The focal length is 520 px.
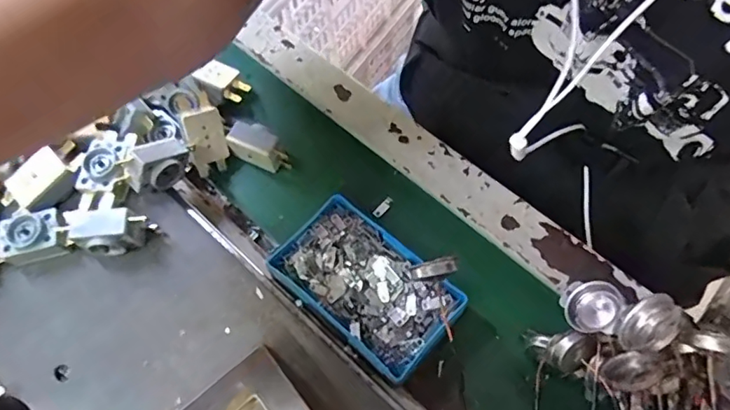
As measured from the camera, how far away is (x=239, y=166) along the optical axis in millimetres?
400

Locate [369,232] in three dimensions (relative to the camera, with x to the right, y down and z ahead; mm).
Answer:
(3, 19, 354)

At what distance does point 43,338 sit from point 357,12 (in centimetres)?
71.0

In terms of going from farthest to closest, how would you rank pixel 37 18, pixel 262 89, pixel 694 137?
pixel 262 89
pixel 694 137
pixel 37 18

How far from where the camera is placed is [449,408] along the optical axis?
323 mm

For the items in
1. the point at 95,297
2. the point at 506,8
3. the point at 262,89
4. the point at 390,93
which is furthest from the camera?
the point at 390,93

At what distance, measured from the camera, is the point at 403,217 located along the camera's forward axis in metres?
0.38

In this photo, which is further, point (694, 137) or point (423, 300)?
point (423, 300)

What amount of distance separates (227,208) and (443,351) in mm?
193

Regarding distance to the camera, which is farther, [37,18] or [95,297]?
[95,297]

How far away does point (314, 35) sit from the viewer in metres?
0.80

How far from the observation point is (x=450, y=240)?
37.1 centimetres

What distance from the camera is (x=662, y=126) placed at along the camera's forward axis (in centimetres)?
27.4

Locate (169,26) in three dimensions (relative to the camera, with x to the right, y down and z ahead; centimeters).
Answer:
(-9.9, -9.1, 26.6)

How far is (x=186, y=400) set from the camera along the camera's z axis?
30.6cm

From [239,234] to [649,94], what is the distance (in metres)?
0.27

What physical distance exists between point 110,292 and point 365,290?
0.533ft

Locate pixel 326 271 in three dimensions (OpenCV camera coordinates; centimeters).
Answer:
(-2.5, 4.4, 34.6)

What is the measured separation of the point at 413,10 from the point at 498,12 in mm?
788

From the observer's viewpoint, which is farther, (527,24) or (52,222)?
(52,222)

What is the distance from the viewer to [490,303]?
35.2cm

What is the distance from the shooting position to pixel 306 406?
28.0 cm
